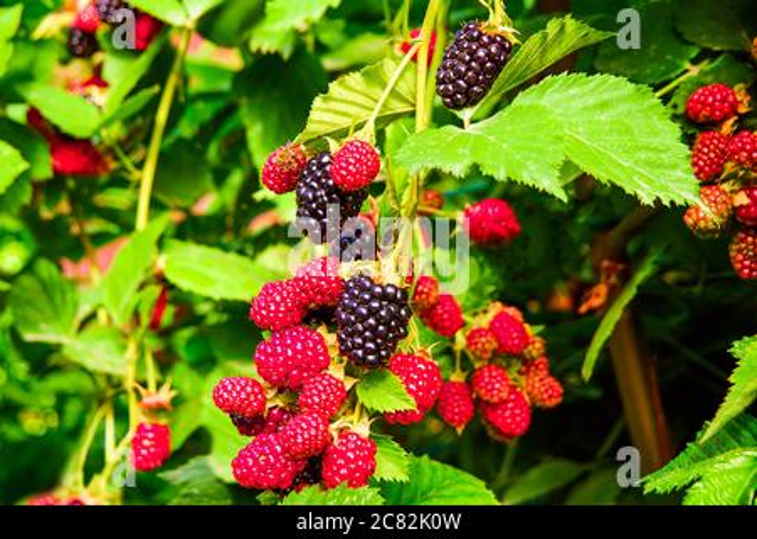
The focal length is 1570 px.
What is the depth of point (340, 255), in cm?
44.3
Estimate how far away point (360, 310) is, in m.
0.42
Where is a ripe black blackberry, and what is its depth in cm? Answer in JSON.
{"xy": [370, 320], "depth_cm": 41.4}
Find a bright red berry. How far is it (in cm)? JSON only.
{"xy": [291, 357], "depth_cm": 42.3}
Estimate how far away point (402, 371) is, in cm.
43.6
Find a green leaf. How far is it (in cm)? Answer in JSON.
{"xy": [619, 135], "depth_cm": 42.7}
